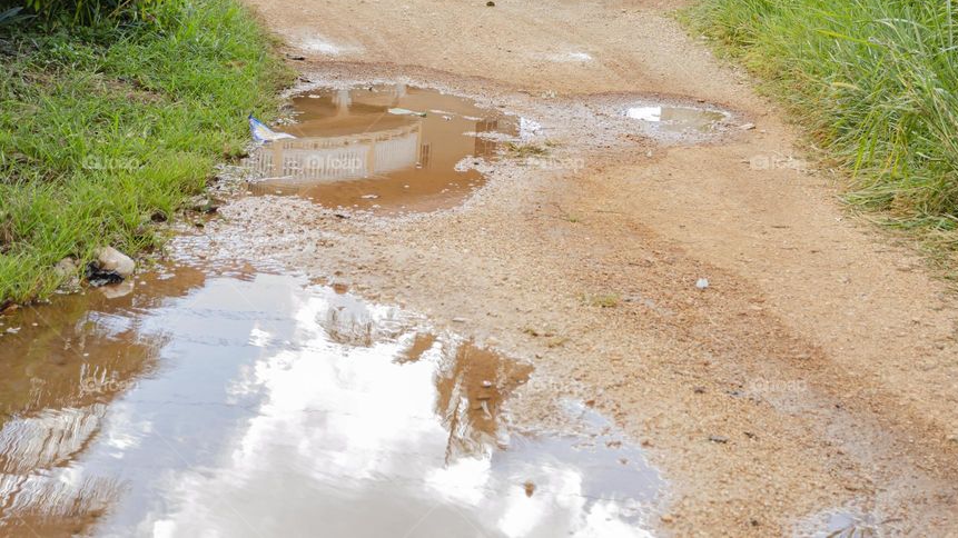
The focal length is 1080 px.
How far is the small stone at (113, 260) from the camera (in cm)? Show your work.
Edge pixels: (95, 253), (135, 270)
True size ≈ 17.0 cm
Apparent size = √((135 - 95)² + (270 - 253)²) = 43 px
Depth = focal length · true size / apparent size = 1080 · 17.0 / 43 = 427.0 cm
